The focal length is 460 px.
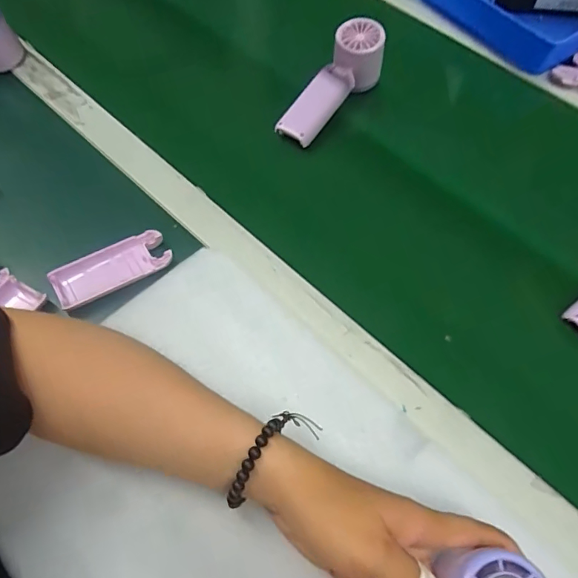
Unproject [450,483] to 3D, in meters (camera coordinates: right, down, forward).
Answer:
(0.120, 0.145, 0.337)

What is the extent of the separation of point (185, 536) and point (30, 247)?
345 millimetres

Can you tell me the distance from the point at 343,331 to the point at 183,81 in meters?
1.288

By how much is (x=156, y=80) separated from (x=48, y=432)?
1.483m

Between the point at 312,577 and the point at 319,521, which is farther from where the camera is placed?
the point at 312,577

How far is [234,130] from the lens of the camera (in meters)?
1.437

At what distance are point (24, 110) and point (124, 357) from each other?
396 mm

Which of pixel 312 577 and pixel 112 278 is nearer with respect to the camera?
pixel 312 577

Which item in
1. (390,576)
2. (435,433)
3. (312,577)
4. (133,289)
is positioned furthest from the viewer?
(133,289)

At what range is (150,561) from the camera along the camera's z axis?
11.95 inches

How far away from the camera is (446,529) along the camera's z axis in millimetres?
269

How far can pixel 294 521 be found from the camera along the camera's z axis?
0.260 meters

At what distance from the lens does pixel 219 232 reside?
0.446 m

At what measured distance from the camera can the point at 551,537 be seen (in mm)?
323

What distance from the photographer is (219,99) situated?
1.458 m

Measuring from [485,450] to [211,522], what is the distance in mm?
217

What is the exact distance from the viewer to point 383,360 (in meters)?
0.395

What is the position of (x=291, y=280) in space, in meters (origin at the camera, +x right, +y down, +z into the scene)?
(0.003, -0.006, 0.426)

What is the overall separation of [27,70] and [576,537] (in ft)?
2.383

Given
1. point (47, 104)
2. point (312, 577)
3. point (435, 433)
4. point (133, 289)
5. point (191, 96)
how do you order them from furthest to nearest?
point (191, 96) > point (47, 104) > point (133, 289) > point (435, 433) > point (312, 577)

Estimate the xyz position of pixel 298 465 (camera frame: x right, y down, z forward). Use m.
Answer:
(0.006, 0.111, 0.281)

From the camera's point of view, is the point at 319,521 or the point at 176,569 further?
the point at 176,569

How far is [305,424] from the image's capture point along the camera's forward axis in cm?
33.5
